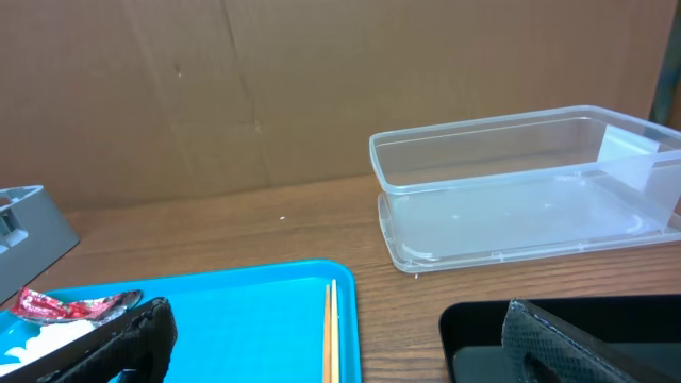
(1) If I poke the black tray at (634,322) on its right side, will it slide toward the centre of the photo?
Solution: Yes.
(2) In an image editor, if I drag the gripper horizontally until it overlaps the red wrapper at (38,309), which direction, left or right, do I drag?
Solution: Left.
